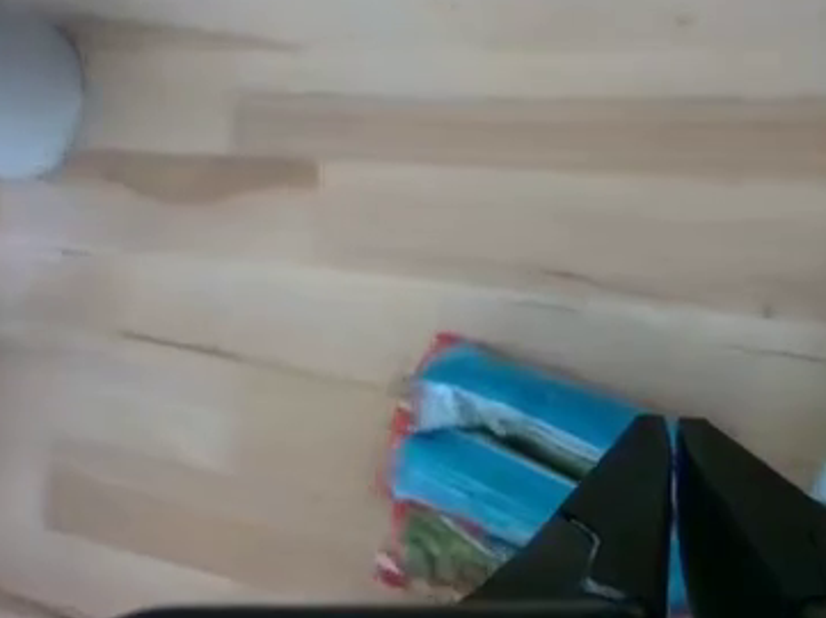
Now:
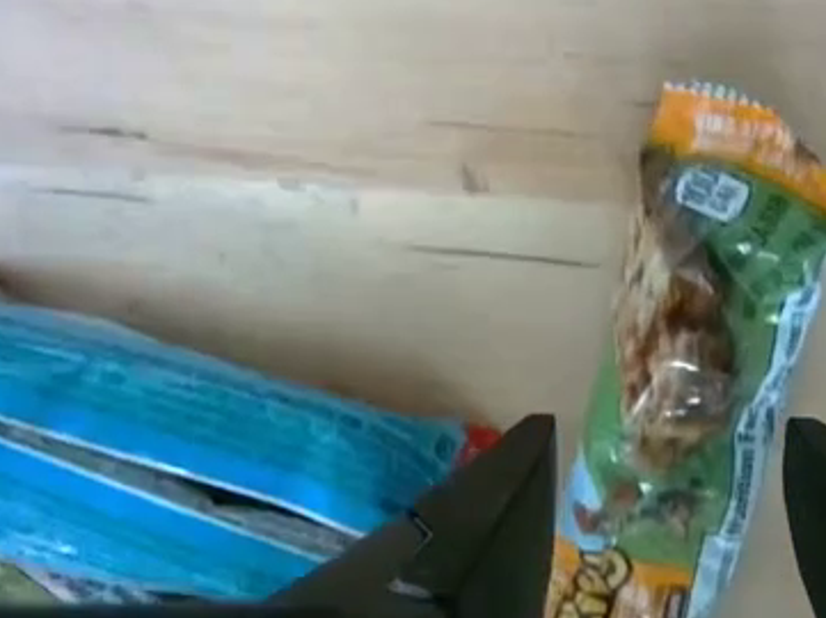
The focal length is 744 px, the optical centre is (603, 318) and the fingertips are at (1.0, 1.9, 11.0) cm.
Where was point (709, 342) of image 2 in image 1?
out of view
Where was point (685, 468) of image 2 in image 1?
out of view
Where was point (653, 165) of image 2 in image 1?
out of view
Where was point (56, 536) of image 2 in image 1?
[487, 498]
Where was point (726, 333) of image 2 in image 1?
out of view
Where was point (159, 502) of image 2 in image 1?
[561, 481]
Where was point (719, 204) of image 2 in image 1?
out of view
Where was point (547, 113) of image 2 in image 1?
[813, 274]
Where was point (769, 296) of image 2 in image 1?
out of view
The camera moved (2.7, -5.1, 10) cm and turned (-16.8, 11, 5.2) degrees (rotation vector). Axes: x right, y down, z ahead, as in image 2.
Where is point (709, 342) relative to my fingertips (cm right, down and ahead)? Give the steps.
Same point in image 1: out of view, so can't triangulate
Depth by eye ≈ 12.1 cm
Right of the camera = (x − centre x) × depth ÷ focal length = (709 − 603) × 12.1 ÷ 744 = 1.7 cm
Down from the camera = (y − centre y) × depth ÷ focal length = (342 − 318) × 12.1 ÷ 744 = 0.4 cm
From the fingertips = (right, down, depth) − fingertips = (1.7, 0.4, 12.1) − (1.0, 1.9, 11.0) = (0.7, -1.5, 1.1) cm
Between the fingers? no
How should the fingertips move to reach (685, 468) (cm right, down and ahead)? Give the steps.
Same point in image 1: out of view, so can't triangulate
Depth by eye ≈ 13.2 cm
Right of the camera = (x − centre x) × depth ÷ focal length = (685 − 603) × 13.2 ÷ 744 = 1.5 cm
Down from the camera = (y − centre y) × depth ÷ focal length = (468 − 318) × 13.2 ÷ 744 = 2.7 cm
From the fingertips = (right, down, depth) − fingertips = (1.5, 2.7, 13.2) − (1.0, 1.9, 11.0) = (0.5, 0.8, 2.2) cm
Between the fingers? no
